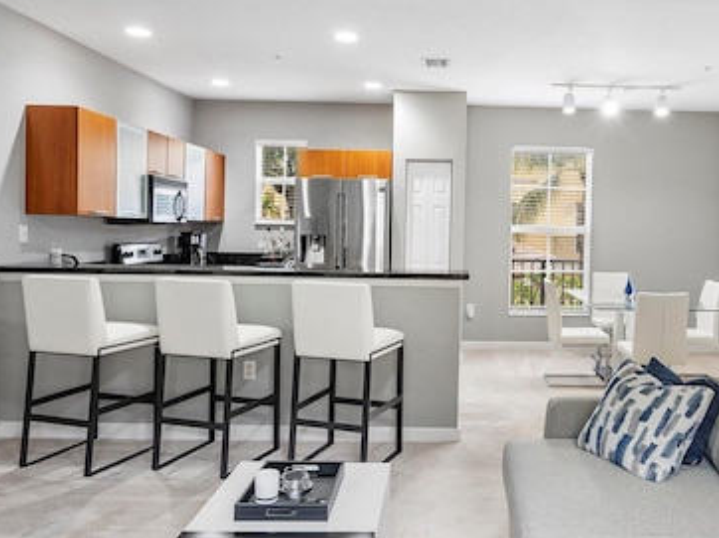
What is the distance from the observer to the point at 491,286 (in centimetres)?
735

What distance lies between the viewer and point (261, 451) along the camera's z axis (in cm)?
414

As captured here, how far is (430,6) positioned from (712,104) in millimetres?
4012

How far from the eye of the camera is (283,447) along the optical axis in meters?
4.21

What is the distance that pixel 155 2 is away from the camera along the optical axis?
166 inches

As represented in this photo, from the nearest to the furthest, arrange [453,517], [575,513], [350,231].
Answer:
[575,513], [453,517], [350,231]

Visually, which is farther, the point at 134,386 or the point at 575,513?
the point at 134,386

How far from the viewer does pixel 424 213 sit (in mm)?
6875

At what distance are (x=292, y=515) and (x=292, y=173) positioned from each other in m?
5.77

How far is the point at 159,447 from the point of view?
13.1 feet

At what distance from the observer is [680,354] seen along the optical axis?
4.79 meters

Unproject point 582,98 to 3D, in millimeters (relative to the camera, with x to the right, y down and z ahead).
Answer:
(2125, -1628, 6407)

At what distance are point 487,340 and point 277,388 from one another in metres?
3.80

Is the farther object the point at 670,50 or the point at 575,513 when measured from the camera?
the point at 670,50

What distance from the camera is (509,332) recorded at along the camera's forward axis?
739 centimetres

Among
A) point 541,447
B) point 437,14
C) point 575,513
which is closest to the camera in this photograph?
point 575,513

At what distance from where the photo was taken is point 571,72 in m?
5.43

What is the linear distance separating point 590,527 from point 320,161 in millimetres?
5515

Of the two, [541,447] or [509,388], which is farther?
[509,388]

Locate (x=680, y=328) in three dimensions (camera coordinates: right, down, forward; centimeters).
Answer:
(228, 43, 475)

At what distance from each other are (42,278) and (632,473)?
9.91 ft

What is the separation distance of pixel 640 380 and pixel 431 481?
4.54 ft

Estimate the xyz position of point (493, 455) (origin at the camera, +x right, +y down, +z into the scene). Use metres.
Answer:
(0.77, 1.05, 3.96)
